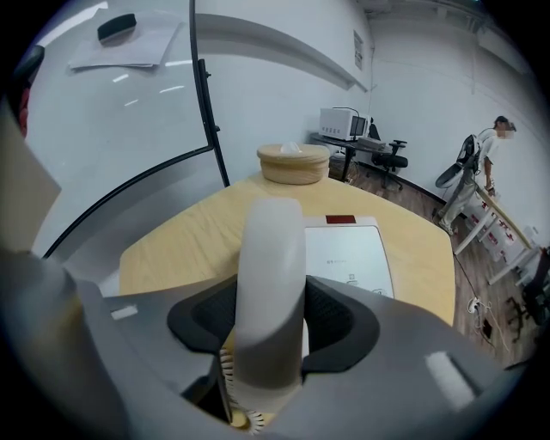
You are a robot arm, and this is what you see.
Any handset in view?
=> yep
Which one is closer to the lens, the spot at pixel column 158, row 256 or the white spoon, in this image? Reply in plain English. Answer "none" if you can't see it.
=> none
